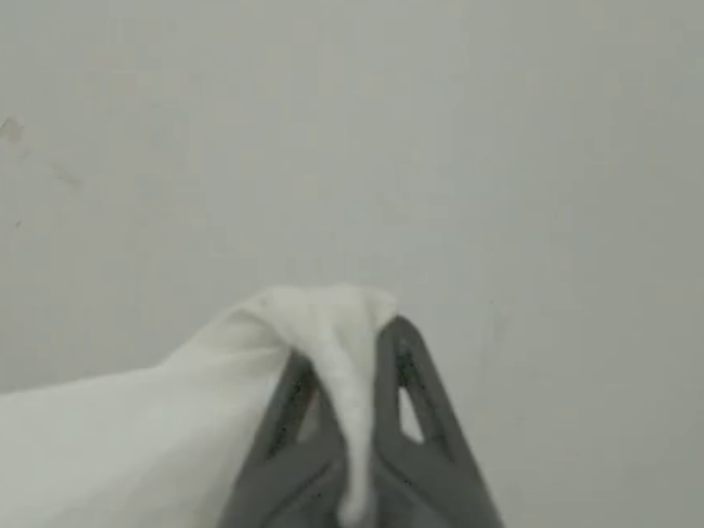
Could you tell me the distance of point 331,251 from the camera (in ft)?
1.61

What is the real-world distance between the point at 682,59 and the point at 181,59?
28.8 cm

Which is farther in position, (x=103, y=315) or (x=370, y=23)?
(x=103, y=315)

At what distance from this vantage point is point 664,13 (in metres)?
0.43

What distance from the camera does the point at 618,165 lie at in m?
0.45

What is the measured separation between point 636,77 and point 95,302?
0.36 meters

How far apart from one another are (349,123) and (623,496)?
0.27 meters

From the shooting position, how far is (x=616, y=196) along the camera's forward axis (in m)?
0.46

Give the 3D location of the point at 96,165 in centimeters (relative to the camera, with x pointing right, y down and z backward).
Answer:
(-16.1, -6.3, -51.4)

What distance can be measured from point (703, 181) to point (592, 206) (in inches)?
2.38

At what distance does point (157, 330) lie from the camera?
1.698 ft

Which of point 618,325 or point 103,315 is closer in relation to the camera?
point 618,325

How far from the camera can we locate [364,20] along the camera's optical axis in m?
0.47

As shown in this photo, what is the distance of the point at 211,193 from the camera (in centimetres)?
50.3

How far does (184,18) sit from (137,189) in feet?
0.36

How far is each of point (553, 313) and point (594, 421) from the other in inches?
2.59

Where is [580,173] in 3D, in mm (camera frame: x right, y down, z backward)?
(132, -52, -458)

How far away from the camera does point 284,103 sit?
1.594 ft

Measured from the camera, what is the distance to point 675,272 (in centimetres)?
44.7

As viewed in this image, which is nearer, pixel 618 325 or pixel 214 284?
pixel 618 325

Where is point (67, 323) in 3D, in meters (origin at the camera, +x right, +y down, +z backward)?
(-0.187, 0.039, -0.530)
